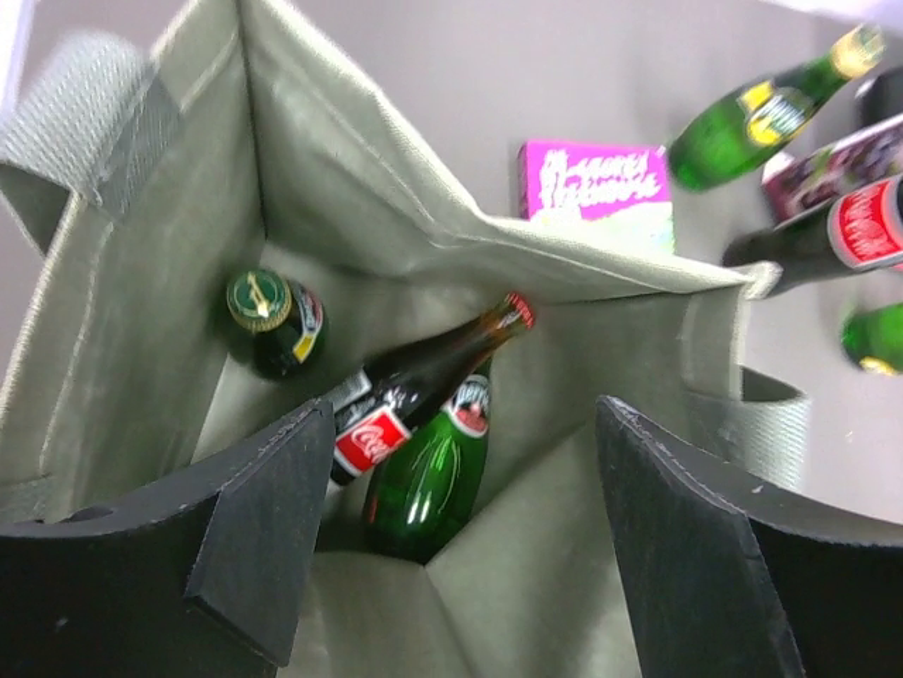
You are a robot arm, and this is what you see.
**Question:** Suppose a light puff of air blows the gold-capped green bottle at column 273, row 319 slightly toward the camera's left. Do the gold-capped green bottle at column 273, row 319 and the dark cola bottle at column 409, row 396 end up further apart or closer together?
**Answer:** Further apart

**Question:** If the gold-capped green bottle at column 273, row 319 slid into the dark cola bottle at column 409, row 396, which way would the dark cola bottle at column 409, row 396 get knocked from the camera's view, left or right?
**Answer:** Right

